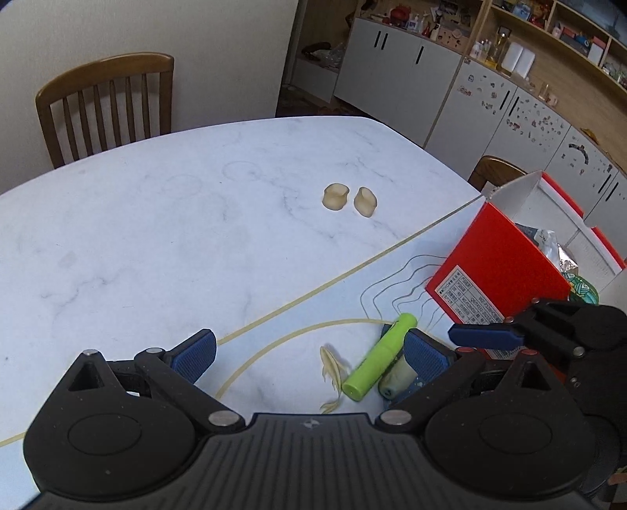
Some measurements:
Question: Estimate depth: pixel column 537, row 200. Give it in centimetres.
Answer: About 34.8 centimetres from the camera.

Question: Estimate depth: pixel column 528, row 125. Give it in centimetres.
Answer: About 128.5 centimetres from the camera.

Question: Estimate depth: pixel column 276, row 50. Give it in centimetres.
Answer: About 97.0 centimetres from the camera.

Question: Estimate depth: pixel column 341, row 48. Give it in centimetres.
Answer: About 216.5 centimetres from the camera.

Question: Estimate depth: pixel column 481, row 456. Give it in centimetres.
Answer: About 4.1 centimetres from the camera.

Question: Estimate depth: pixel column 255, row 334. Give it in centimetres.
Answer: About 20.0 centimetres from the camera.

